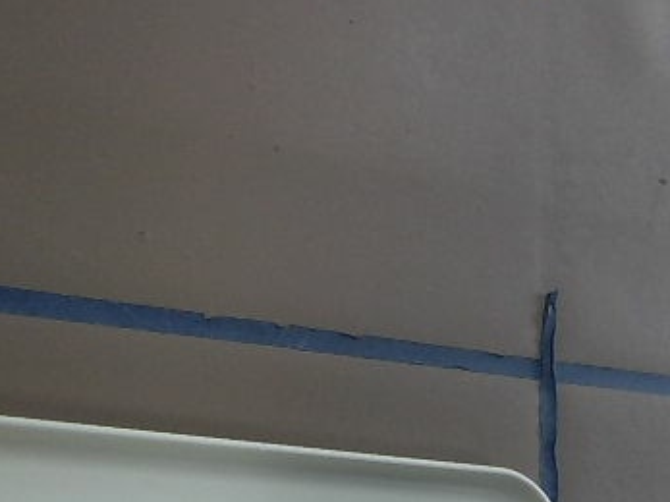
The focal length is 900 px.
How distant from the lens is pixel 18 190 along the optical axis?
0.338 m

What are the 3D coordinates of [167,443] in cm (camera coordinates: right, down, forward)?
(-6.2, 7.1, 33.0)

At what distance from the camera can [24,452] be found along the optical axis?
31.4 centimetres

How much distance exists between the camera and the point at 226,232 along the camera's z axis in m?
0.369

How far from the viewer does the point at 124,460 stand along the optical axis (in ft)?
1.076

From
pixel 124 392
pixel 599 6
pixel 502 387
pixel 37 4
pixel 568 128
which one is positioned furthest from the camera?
pixel 599 6

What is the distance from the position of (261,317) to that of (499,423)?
0.398 ft

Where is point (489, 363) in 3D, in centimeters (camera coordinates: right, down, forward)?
(7.0, 5.2, 40.8)

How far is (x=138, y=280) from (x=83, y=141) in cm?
5.9

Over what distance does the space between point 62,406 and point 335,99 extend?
0.179 meters

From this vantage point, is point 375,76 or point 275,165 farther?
point 375,76

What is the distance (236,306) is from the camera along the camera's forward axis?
36.3cm

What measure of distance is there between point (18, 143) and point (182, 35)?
0.085m

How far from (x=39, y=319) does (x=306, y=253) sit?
0.112 m

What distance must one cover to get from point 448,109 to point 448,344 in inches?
4.52

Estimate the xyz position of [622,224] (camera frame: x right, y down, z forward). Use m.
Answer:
(0.148, -0.013, 0.464)

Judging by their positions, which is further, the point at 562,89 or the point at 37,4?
the point at 562,89

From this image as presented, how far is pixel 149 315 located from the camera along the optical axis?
347 millimetres

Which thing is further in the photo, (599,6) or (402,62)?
(599,6)

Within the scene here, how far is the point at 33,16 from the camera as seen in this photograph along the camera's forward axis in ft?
1.171

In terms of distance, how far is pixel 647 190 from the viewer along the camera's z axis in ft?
1.566

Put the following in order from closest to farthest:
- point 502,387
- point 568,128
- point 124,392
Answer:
point 124,392, point 502,387, point 568,128

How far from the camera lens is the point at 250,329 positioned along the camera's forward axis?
0.364 metres
